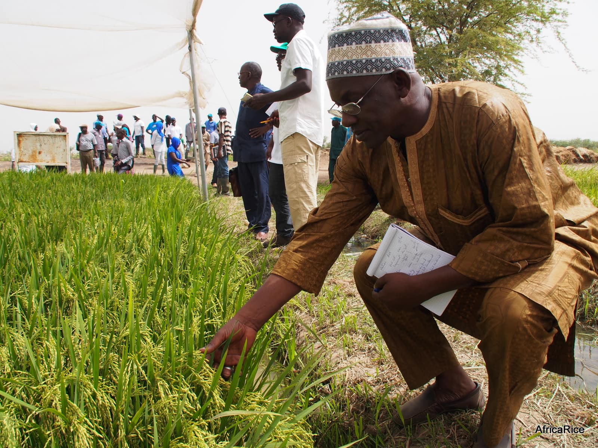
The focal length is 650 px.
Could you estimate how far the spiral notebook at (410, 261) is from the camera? 147.0 cm.
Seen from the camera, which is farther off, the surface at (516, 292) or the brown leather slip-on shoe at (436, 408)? The brown leather slip-on shoe at (436, 408).
